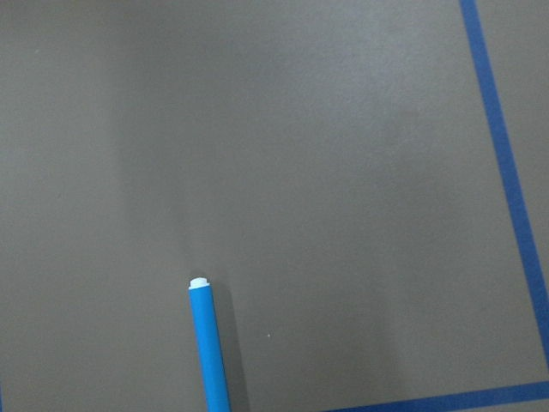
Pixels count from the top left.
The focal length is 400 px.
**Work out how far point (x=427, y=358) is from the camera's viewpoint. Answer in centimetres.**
24.6 centimetres.

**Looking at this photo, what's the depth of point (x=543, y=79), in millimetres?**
254 millimetres.

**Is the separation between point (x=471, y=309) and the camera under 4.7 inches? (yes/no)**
No.

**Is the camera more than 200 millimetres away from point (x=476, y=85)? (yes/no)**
Yes.

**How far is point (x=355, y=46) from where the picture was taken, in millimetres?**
279 millimetres.

